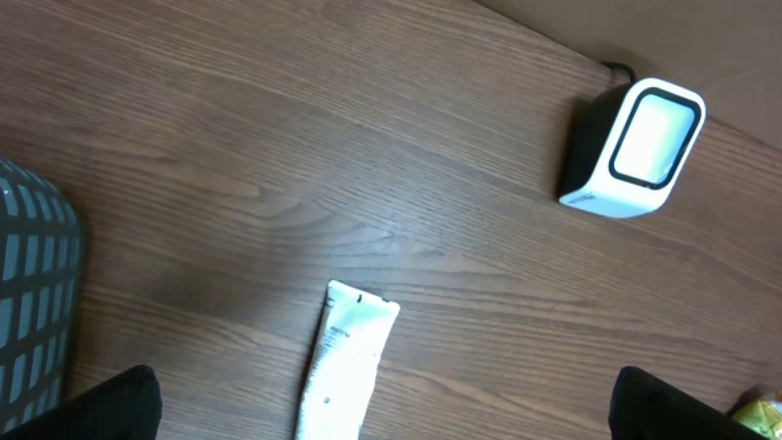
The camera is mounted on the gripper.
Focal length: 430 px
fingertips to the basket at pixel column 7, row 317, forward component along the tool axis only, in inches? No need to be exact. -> approx. 5 inches
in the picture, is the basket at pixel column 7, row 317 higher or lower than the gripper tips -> higher
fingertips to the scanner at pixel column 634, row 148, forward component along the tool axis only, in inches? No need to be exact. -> approx. 13 inches
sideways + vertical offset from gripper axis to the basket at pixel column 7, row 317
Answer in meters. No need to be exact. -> 0.21 meters to the left, then 0.07 meters down
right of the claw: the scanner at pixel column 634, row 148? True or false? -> true
